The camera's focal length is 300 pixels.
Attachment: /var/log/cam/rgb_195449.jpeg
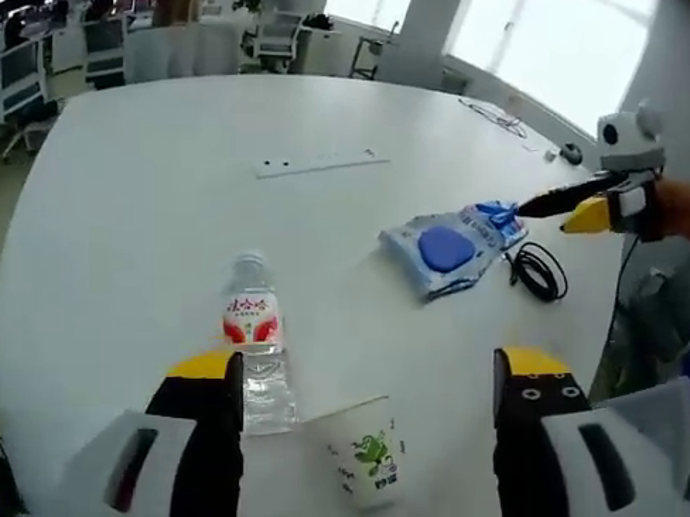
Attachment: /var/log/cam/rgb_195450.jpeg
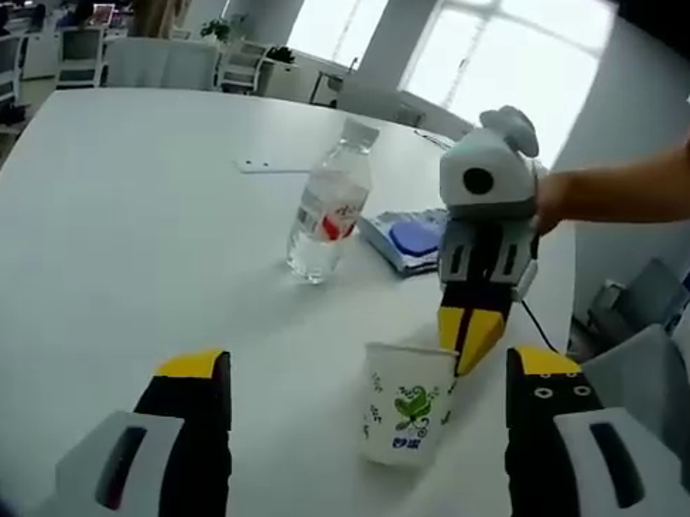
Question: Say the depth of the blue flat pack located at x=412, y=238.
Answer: 47.0 centimeters

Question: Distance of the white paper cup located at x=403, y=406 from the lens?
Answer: 16.6 centimeters

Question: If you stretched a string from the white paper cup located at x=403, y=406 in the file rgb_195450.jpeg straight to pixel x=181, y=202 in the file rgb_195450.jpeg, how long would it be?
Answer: 34.8 centimeters

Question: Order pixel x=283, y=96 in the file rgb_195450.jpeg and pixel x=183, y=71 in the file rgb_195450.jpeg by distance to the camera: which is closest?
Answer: Pixel x=183, y=71 in the file rgb_195450.jpeg

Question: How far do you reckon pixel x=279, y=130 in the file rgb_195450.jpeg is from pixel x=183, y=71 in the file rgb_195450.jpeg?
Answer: 55.4 centimeters

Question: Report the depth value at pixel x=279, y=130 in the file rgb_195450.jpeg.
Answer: 71.7 centimeters

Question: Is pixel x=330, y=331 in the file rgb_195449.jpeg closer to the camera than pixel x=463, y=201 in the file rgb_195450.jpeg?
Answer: No

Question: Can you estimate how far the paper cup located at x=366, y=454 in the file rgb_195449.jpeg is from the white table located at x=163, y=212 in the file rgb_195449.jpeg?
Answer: 36.8 centimeters

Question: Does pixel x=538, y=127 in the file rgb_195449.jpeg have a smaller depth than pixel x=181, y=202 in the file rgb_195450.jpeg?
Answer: No

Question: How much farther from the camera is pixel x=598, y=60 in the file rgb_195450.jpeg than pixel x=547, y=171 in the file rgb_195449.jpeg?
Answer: 37.6 centimeters

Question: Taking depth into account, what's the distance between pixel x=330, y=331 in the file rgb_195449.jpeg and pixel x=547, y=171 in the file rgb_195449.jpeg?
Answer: 111.9 centimeters

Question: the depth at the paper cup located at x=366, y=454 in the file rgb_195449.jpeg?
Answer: 17.2 centimeters

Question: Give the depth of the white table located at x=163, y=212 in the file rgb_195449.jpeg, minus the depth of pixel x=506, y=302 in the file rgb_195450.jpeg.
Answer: 16.4 centimeters

